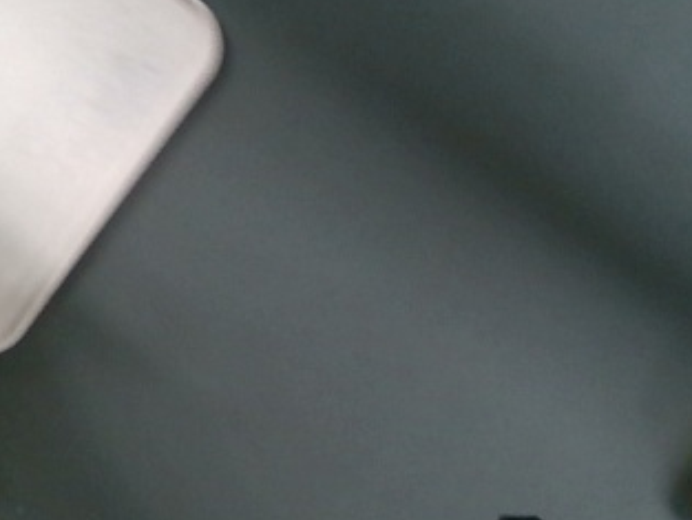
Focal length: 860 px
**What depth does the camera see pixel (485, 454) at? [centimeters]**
approx. 56.0 cm

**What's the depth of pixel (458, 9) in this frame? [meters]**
approx. 0.534 m

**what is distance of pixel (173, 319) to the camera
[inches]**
approx. 21.3 in

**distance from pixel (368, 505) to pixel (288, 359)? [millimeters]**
approx. 109 mm

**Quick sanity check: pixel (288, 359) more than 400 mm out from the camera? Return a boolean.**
true

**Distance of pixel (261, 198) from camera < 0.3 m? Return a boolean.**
false

